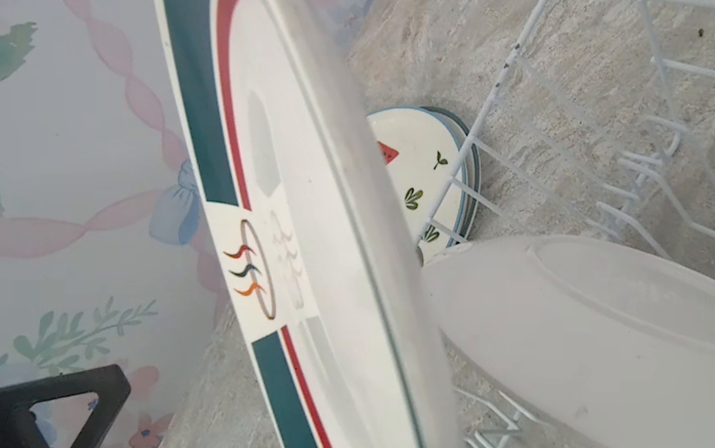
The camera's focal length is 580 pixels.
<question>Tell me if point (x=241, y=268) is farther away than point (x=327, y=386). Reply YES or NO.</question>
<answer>YES.</answer>
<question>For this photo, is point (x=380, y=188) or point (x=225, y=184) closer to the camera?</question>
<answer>Point (x=380, y=188).</answer>
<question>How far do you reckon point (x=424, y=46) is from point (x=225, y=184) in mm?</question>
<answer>Roughly 423 mm.</answer>
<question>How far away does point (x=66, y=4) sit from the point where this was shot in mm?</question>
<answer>Roughly 566 mm.</answer>
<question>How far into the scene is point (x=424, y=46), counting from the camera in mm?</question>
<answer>Roughly 584 mm.</answer>
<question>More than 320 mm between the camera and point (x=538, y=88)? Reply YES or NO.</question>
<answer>YES.</answer>
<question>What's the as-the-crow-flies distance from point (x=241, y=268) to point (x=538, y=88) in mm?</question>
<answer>Roughly 325 mm.</answer>
